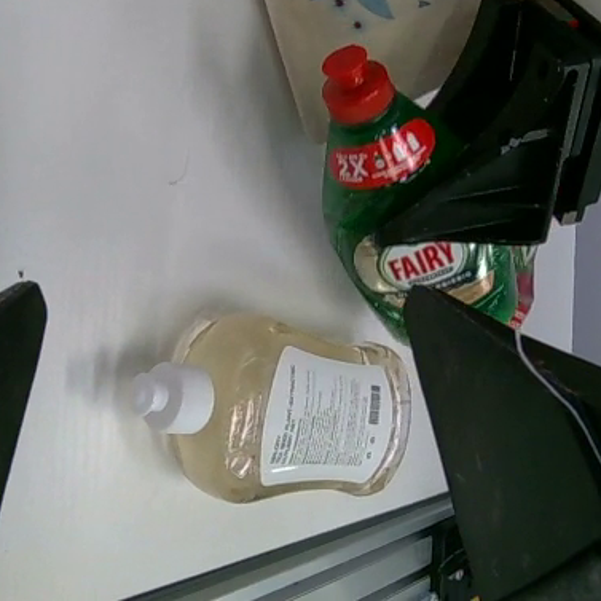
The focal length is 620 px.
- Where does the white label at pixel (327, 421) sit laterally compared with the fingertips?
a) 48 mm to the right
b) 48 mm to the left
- a) 48 mm to the right
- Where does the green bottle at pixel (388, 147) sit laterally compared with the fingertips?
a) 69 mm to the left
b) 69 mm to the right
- b) 69 mm to the right
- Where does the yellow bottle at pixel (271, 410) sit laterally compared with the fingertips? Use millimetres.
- 18 mm to the right.
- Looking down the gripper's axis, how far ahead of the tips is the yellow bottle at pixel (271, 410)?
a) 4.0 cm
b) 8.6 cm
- a) 4.0 cm
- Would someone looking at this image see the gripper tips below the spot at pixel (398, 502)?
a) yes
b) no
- b) no
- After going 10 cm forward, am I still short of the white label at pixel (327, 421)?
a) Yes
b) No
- b) No
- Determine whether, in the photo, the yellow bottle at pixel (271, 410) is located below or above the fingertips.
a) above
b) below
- b) below
